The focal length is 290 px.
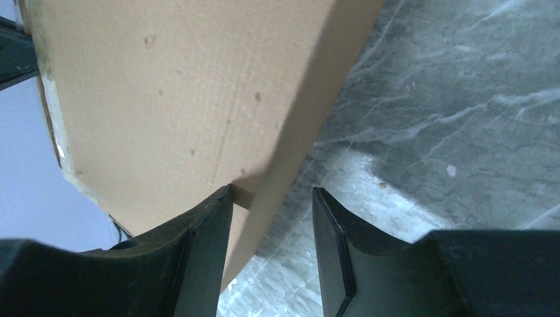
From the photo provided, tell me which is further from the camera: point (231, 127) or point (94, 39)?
point (94, 39)

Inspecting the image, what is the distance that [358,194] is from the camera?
17.0cm

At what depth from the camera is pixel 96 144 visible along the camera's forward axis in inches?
8.31

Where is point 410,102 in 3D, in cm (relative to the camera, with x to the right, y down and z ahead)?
(5.9, -2.6, 13.5)

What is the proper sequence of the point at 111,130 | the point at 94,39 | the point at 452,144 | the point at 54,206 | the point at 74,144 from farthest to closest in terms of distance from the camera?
the point at 54,206 → the point at 74,144 → the point at 111,130 → the point at 94,39 → the point at 452,144

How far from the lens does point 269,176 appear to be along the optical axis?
138mm

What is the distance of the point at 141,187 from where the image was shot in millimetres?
199

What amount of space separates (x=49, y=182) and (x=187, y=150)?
660 mm

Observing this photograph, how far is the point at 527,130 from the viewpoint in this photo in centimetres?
10.7

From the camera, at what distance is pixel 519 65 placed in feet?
0.34

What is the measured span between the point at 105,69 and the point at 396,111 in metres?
0.17

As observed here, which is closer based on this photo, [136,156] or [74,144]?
[136,156]

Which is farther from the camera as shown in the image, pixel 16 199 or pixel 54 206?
pixel 54 206

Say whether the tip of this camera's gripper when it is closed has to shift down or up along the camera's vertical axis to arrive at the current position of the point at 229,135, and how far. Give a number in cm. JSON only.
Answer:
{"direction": "up", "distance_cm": 2.9}

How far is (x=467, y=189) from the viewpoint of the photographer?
127mm

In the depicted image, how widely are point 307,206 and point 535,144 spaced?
0.429 feet

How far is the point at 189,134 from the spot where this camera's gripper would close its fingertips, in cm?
5.5

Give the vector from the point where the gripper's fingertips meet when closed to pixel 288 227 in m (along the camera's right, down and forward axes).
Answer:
(0.009, 0.036, 0.076)

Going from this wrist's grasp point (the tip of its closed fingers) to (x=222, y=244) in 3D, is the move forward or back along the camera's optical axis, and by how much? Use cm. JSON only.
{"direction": "back", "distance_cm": 2.9}

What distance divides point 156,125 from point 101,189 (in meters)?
0.12

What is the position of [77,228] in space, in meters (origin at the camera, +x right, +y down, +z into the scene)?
(-0.520, 0.179, 0.710)

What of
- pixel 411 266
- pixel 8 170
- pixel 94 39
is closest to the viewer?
pixel 411 266

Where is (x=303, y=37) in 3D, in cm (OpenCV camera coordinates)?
(0.6, -4.3, 10.2)

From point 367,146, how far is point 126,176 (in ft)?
0.55

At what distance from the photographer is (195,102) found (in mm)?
141

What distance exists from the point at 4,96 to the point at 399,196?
0.69 m

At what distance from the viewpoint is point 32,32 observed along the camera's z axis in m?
0.20
